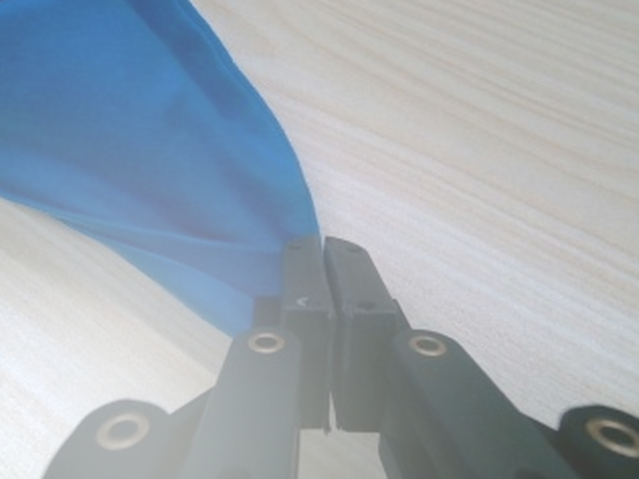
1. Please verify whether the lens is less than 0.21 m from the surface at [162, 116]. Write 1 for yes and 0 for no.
1
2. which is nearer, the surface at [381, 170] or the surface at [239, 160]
surface at [239, 160]
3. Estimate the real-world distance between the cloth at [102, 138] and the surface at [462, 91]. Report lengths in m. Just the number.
0.120
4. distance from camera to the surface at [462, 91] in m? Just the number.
0.159
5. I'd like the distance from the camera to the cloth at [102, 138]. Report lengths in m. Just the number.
0.117
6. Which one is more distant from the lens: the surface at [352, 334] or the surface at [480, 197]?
surface at [480, 197]
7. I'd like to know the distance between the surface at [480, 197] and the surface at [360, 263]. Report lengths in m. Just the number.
0.065
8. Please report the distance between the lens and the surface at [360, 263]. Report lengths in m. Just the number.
0.092
